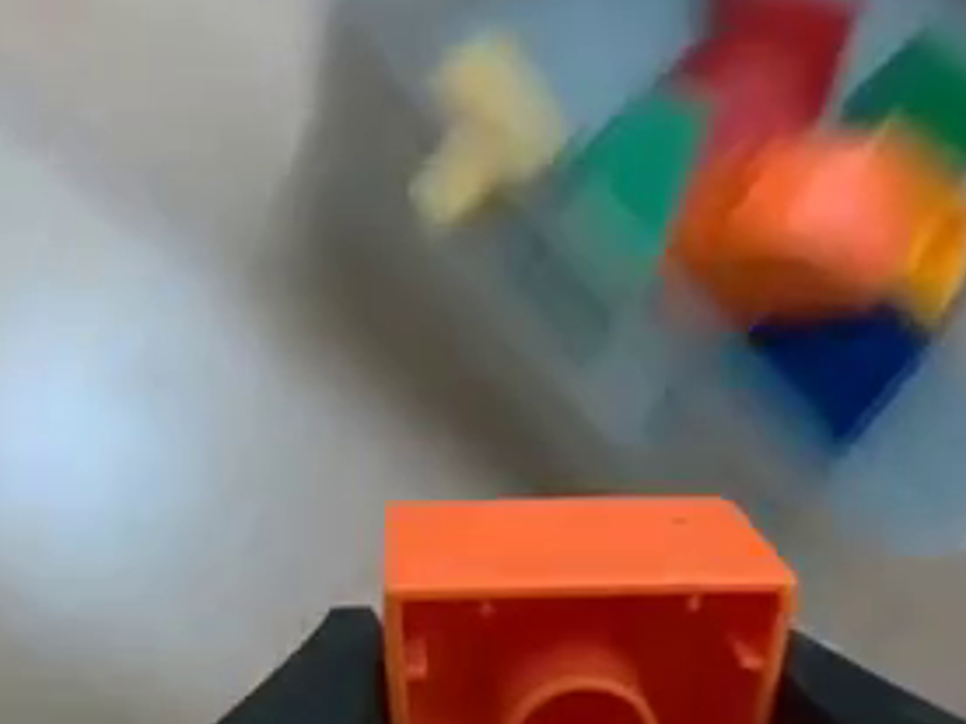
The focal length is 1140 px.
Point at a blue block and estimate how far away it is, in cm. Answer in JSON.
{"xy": [841, 358], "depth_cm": 23.1}
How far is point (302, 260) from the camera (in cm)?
22.6
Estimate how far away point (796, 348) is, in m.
0.231
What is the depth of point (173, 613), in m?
0.203
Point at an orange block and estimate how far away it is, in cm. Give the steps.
Location: (586, 610)
Edges: (390, 711), (768, 711)
Size in pixels = 768 - 390 = 378 px
Real size ≈ 2.9 cm
Depth = focal length × real size / size in pixels = 1140 × 2.9 / 378 = 8.7 cm
